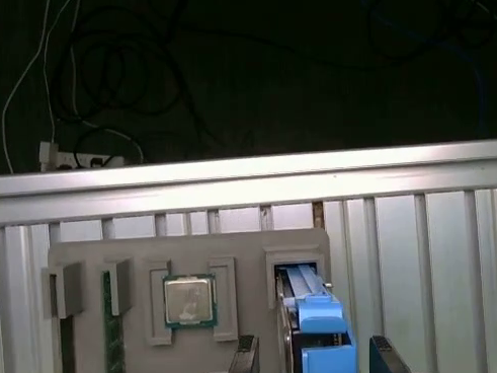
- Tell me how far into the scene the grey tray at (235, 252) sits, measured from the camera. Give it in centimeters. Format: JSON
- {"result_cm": 29.3}
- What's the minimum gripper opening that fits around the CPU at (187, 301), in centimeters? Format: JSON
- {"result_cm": 3.6}
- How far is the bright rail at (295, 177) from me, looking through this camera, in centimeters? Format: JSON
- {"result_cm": 30.7}
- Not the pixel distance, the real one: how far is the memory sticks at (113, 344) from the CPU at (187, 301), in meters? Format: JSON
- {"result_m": 0.057}
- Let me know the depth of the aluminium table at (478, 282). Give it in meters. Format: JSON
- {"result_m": 0.312}
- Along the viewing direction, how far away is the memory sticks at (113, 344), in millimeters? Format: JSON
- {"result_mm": 274}
